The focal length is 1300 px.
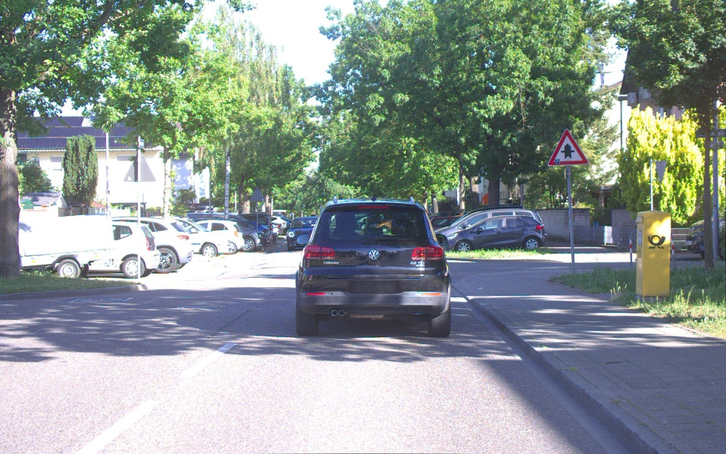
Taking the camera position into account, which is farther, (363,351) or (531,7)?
(531,7)

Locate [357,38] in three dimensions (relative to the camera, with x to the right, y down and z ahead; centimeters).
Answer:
(-14, -831, 5895)

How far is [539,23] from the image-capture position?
51.0 meters

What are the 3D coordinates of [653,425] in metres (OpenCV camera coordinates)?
(1.89, 1.30, 8.35)

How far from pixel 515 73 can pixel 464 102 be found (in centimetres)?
472

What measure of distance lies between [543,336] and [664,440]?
672 cm

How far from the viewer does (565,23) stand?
5025 centimetres

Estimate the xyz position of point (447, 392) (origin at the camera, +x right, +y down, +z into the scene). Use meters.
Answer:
(0.72, 1.39, 10.66)

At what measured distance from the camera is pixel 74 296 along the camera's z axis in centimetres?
2394

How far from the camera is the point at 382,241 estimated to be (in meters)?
14.3

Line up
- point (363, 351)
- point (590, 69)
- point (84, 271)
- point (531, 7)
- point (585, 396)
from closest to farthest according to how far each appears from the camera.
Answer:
1. point (585, 396)
2. point (363, 351)
3. point (84, 271)
4. point (531, 7)
5. point (590, 69)

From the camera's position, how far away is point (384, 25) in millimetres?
59315

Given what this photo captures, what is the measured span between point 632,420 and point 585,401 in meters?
1.59

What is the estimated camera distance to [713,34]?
23.2 metres

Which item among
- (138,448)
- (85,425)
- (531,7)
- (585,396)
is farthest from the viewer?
(531,7)

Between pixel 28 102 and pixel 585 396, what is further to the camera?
pixel 28 102

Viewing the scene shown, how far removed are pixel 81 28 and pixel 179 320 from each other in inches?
407

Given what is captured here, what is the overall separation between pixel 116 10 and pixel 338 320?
13622 mm

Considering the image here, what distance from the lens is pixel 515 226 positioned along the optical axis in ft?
160

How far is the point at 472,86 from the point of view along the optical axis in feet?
188

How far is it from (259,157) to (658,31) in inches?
1767

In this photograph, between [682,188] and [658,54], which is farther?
[682,188]

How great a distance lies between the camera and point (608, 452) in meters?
8.14
